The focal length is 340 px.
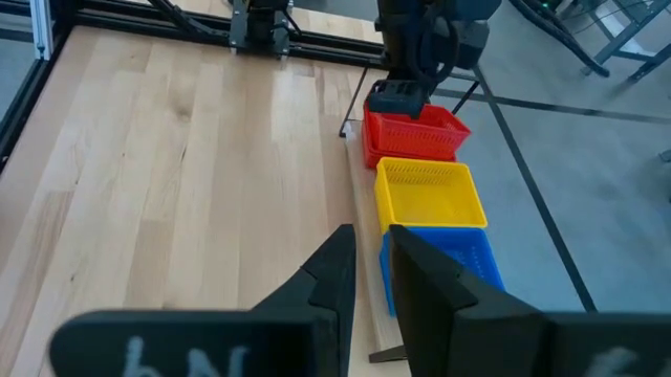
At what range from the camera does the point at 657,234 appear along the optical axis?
2078 millimetres

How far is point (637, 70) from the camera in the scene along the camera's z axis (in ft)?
10.20

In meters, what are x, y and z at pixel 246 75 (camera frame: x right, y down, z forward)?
(-0.180, -0.229, 0.700)

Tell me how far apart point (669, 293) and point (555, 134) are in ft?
3.67

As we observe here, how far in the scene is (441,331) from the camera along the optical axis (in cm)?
6.6

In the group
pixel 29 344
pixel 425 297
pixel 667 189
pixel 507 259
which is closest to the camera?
pixel 425 297

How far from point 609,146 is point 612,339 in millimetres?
3131

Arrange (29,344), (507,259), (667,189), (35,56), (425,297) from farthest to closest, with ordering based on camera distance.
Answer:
(667,189)
(507,259)
(35,56)
(29,344)
(425,297)

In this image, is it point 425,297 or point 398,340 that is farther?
point 398,340

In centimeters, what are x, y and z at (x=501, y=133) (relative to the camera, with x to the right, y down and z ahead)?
(109.7, -34.7, 221.0)

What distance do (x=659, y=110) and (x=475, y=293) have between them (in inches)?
158.98

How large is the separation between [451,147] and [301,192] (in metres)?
0.27

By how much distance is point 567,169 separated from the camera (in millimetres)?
2189

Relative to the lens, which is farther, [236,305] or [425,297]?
[236,305]

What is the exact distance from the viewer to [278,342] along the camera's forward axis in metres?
0.03

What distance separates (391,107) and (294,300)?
34.4 centimetres

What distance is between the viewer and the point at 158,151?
562 millimetres

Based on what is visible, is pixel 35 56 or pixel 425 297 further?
pixel 35 56

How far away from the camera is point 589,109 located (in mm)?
2645

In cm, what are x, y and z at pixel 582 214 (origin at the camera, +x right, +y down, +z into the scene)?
(147.9, 16.6, 200.0)

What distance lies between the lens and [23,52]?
23.59 inches

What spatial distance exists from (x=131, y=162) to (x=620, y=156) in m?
3.03

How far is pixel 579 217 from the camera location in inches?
78.13
